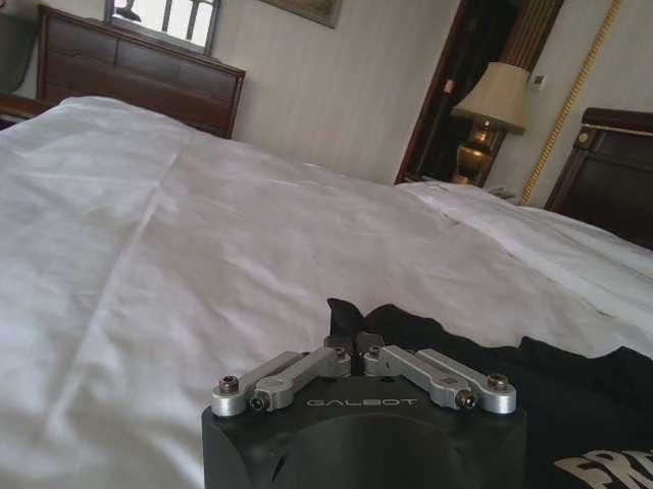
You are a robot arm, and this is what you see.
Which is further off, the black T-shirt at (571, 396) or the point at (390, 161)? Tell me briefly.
The point at (390, 161).

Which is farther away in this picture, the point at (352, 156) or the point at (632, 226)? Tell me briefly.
I'd go with the point at (352, 156).

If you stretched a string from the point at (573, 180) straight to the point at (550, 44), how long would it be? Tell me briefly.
They're about 0.92 m apart.

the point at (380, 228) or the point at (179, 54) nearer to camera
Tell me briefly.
The point at (380, 228) is nearer the lens.

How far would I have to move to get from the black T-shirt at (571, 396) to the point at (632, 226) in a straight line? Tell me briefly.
Just about 1.70 m.

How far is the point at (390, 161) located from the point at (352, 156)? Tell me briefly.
Best guess: 0.37 m.

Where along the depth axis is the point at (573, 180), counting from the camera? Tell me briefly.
Around 1.98 m.

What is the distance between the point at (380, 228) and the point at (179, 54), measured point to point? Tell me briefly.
Around 2.30 m, point to point.

